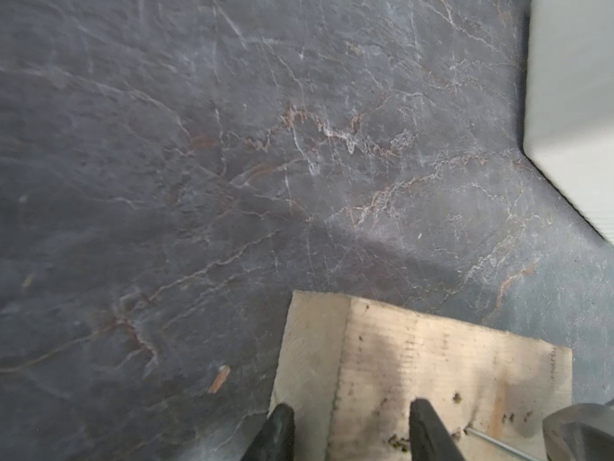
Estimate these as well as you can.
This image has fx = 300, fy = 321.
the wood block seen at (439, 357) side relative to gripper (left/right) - Right.
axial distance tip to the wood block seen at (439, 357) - 2.6 centimeters.
